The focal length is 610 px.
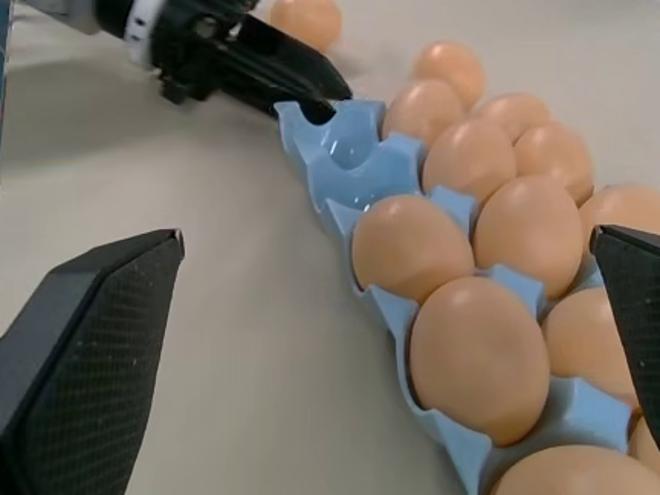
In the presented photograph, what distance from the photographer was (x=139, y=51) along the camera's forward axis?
30.5 cm

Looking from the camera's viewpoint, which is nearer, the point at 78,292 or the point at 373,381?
the point at 78,292

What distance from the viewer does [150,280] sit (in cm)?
8.9

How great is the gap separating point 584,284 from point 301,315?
10.8cm

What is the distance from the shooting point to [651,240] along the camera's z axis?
0.09m

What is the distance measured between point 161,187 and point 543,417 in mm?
185

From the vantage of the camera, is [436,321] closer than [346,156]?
Yes

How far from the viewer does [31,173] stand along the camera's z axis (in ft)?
0.86

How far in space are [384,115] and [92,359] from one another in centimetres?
25.9

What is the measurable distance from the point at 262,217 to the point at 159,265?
17.7 centimetres

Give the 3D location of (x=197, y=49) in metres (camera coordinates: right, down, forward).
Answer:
(-0.067, -0.101, 0.305)

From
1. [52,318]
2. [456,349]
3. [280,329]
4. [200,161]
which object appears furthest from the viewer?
[200,161]

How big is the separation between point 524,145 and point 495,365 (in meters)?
0.14

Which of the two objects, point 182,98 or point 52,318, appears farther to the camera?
point 182,98

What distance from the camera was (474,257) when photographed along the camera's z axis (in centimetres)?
23.5

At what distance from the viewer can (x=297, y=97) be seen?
12.25 inches

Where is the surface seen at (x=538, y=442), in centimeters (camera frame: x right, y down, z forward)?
(6.2, 5.7, 17.9)

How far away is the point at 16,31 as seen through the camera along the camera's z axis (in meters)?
0.36

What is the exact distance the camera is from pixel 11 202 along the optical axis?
24.7cm

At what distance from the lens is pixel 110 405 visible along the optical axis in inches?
3.01

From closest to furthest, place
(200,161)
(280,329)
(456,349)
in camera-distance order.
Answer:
(456,349), (280,329), (200,161)

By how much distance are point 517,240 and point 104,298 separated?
18.2 cm

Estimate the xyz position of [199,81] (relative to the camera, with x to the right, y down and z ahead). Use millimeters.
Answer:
(-69, -88, 317)
